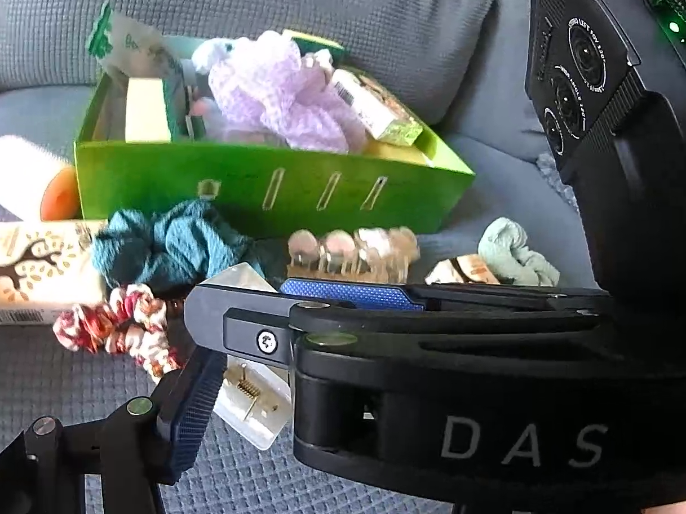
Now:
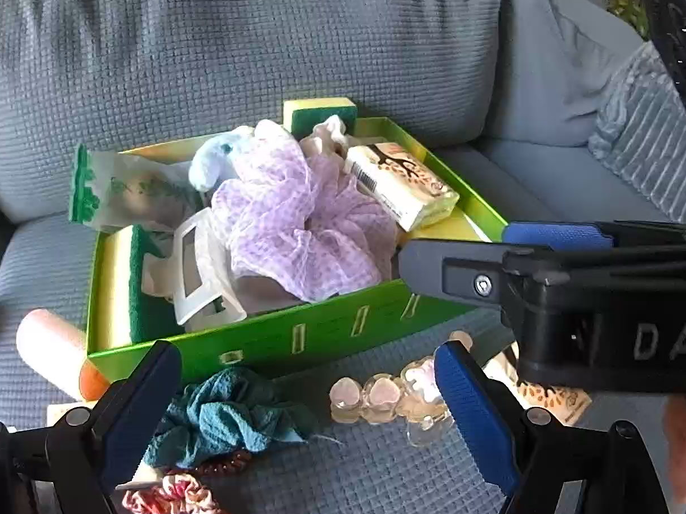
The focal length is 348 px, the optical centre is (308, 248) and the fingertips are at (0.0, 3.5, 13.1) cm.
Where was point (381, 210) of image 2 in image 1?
[355, 116]
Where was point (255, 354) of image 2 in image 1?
[230, 194]
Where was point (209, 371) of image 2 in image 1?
[182, 197]
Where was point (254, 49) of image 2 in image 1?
out of view
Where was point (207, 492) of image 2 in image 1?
[162, 304]
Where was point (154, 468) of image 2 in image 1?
[106, 278]
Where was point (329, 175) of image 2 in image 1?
[316, 79]
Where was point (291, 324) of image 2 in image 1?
[273, 165]
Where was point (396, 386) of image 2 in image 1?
[351, 241]
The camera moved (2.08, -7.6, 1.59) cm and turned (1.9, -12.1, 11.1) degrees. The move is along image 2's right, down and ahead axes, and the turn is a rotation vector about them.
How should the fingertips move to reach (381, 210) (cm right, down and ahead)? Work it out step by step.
In image 1: (355, 116)
Lens distortion: too large to triangulate
Depth ≈ 22.2 cm
Right of the camera = (x - centre x) × depth / focal length = (381 - 308) × 22.2 / 348 = 4.7 cm
Down from the camera = (y - centre y) × depth / focal length = (210 - 248) × 22.2 / 348 = -2.4 cm
From the fingertips = (right, down, depth) - fingertips = (4.7, -2.4, 22.2) - (0.0, 3.5, 13.1) = (4.7, -5.9, 9.1) cm
Is that point where the fingertips would close? no
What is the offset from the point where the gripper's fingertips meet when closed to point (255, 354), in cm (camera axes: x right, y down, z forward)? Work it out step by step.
In image 1: (230, 194)
Lens distortion: small
Corrected for the turn = (230, 194) rotated by (-1.9, 12.1, -11.1) degrees = (297, 216)
Disparity in y = 216 - 354 = -138 px
Pixels from centre = 216 - 248 = -32 px
Depth = (focal length × move down - pixels from centre × move ahead) / disparity = (348 × (-7.6) - (-32) × 1.59) / (-138) = (-2644.8 - (-50.88)) / (-138) = -2593.92 / (-138) = 18.8 cm
Right of the camera ≈ -3.0 cm
Down from the camera ≈ 6.0 cm
From the fingertips = (right, down, depth) - fingertips = (-3.0, 6.0, 18.8) - (0.0, 3.5, 13.1) = (-3.0, 2.5, 5.7) cm
Is that point where the fingertips would close? no
